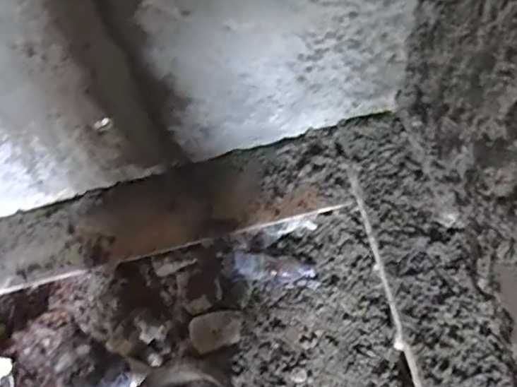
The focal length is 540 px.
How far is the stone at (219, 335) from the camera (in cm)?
136.8
